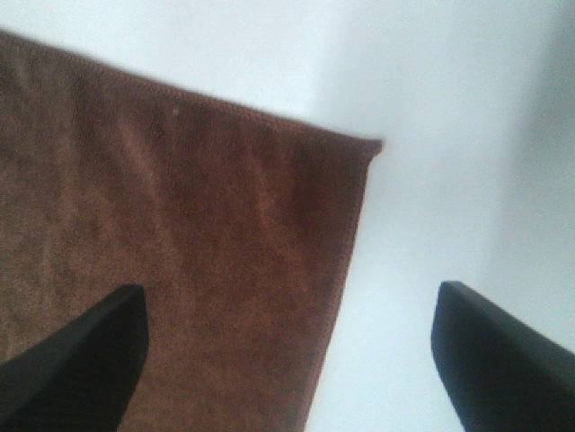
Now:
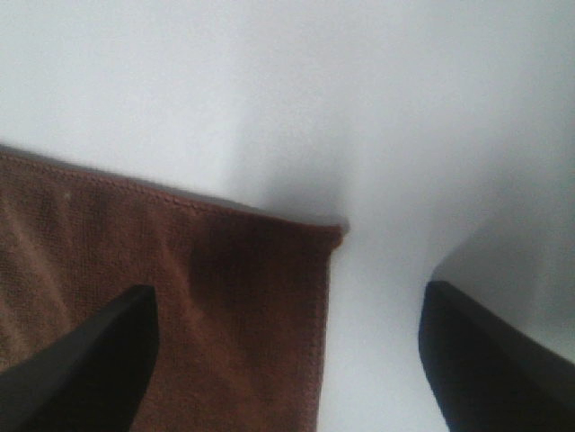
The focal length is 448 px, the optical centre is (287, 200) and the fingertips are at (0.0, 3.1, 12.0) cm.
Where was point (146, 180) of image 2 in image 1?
[240, 101]
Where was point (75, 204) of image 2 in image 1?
[181, 118]
